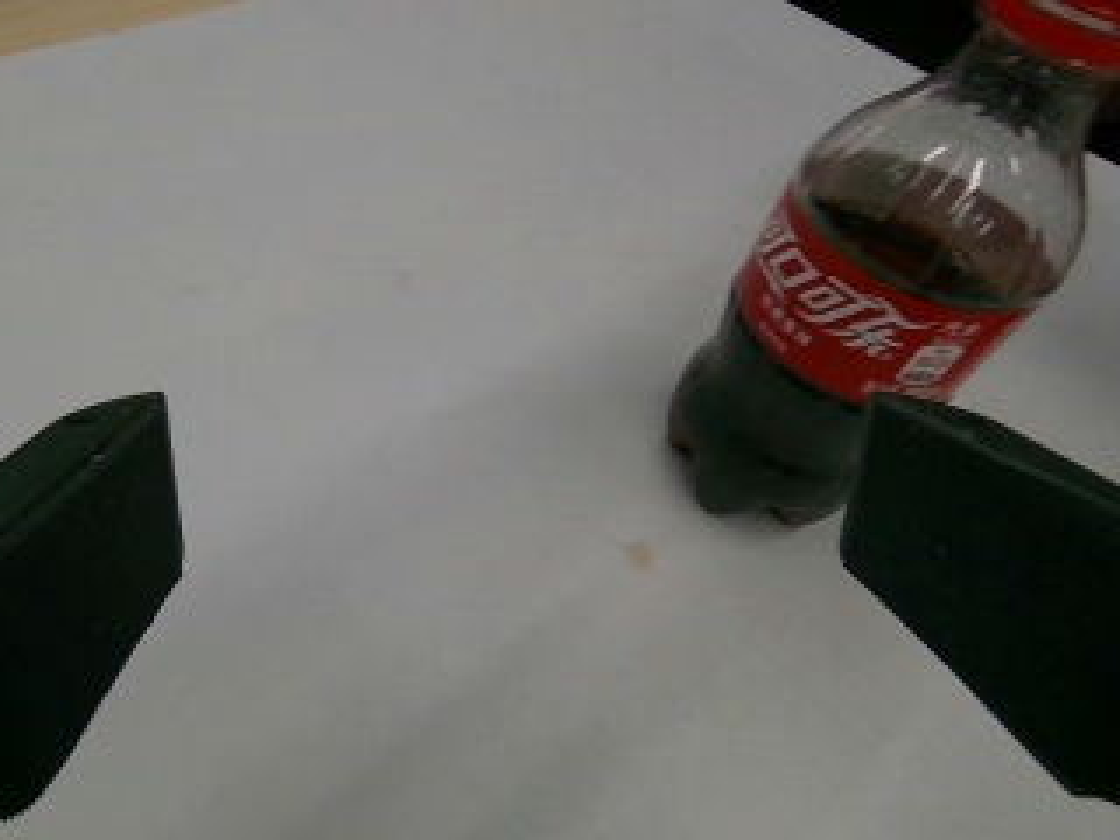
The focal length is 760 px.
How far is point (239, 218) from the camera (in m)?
0.288
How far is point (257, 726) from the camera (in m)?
0.179
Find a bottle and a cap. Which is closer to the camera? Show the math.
Bottle: at (911, 253), depth ≈ 16.2 cm
Cap: at (1097, 40), depth ≈ 13.8 cm
Comparison: 13.8 < 16.2
Answer: cap
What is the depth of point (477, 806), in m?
0.174
